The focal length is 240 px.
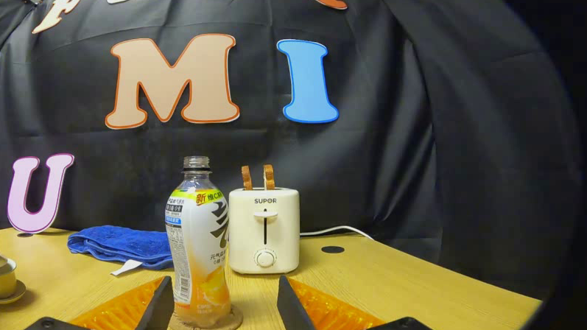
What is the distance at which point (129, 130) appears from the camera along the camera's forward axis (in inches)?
21.56

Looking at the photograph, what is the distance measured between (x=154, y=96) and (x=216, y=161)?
11.25 inches

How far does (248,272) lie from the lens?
14.97 inches

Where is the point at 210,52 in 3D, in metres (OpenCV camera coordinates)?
(-0.224, -0.389, 0.608)

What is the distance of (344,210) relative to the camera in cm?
68.7

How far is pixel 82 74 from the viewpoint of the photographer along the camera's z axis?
0.488 metres

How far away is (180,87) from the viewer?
1.920ft

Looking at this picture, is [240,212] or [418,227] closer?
[240,212]

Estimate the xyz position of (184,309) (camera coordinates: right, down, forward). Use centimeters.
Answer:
(-10.6, 17.9, 19.1)

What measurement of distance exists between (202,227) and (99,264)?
1.182 feet

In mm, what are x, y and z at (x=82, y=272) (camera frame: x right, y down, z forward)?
(-375, 228, 262)

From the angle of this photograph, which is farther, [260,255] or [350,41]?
[350,41]

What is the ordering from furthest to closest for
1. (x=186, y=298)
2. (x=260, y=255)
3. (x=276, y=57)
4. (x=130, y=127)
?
(x=276, y=57) > (x=130, y=127) > (x=260, y=255) > (x=186, y=298)

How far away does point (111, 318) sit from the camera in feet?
0.202

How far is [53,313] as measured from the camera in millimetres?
119

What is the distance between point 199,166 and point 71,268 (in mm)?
391

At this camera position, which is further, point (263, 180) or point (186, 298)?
point (263, 180)

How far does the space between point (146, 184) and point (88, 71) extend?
48.9 cm

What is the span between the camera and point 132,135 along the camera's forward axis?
551mm

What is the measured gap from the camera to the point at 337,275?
0.396 m

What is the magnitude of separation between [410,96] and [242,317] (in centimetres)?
80.3

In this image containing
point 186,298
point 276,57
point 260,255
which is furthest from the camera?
point 276,57

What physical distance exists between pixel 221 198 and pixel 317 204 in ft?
1.605
